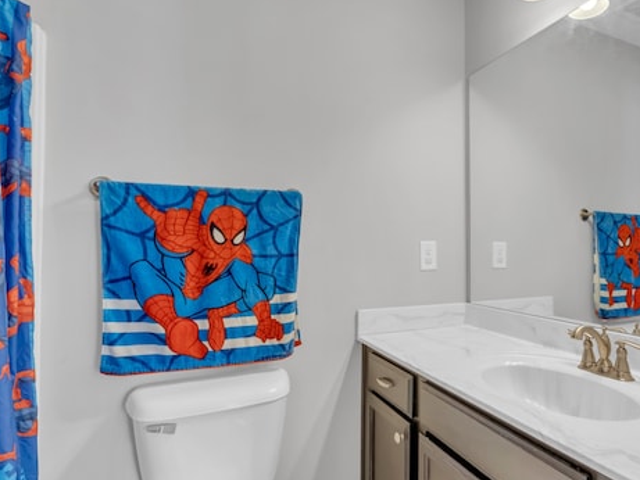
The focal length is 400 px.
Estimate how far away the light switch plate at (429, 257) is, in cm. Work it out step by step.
Opposite edges: (428, 240), (428, 270)
Actual size ≈ 13.5 cm
Apparent size = 270 − 240 = 30 px
Depth = focal length × actual size ÷ apparent size = 400 × 13.5 ÷ 30 = 180.0 cm
